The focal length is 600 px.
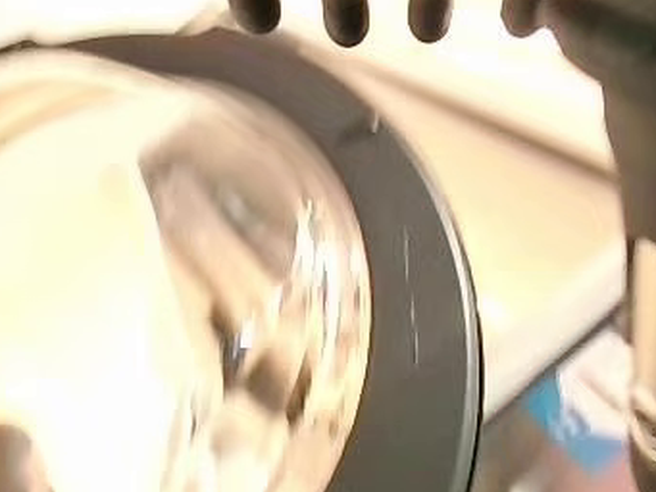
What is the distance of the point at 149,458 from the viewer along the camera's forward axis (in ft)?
0.72

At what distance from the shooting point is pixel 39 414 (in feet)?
0.77

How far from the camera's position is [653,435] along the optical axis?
3.95 inches

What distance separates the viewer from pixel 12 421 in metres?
0.24

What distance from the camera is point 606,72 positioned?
6.8 cm

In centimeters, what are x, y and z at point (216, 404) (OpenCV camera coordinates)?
(-3.9, 5.5, 21.9)

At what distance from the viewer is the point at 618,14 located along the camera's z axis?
6.3 centimetres

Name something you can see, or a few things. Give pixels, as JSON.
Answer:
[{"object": "glass door", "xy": [114, 335]}]

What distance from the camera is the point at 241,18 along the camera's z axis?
0.16 m

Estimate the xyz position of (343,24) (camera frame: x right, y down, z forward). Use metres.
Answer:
(0.005, -0.066, 0.174)

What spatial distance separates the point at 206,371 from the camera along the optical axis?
8.93 inches
